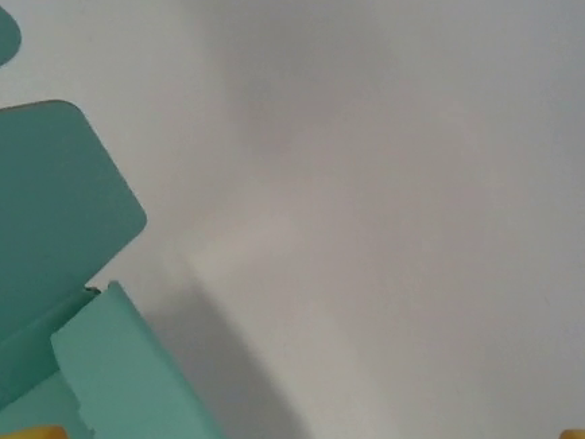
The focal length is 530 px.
(1) Which is nearer to us in this shot, the point at 213,403 or the point at 69,198?
Solution: Looks like the point at 69,198.
(2) Is the point at 556,376 more distant from the camera than 100 millimetres? True or false?
Solution: true
(3) Is the point at 557,387 at a shallower depth than the point at 472,201? True or false?
Solution: true
(4) So how far is the point at 472,201 from the point at 324,112?
Solution: It comes to 101 millimetres.
(5) Find the depth of the point at 324,112.
Solution: It's 318 millimetres away.
(6) Checking: how far is the point at 306,8 from my camera right now?
Solution: It's 356 millimetres away.
